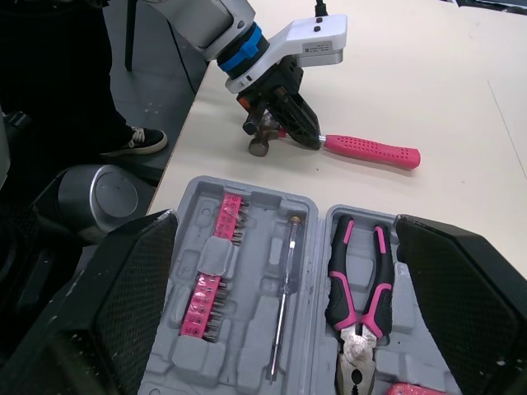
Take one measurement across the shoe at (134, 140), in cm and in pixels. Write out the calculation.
Physical size ~ 9.5 cm
Edges: (133, 127), (135, 154)
Size in pixels = sqrt((135 - 133)**2 + (154 - 127)**2) = 27 px
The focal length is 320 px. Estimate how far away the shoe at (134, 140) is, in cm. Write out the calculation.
Depth = focal length * physical size / size in pixels = 320 * 9.5 / 27 = 112.6 cm
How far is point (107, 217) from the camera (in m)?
0.357
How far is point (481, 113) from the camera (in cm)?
42.2
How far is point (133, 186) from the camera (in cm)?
38.8
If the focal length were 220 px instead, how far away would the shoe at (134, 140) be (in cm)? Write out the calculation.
Depth = focal length * physical size / size in pixels = 220 * 9.5 / 27 = 77.4 cm
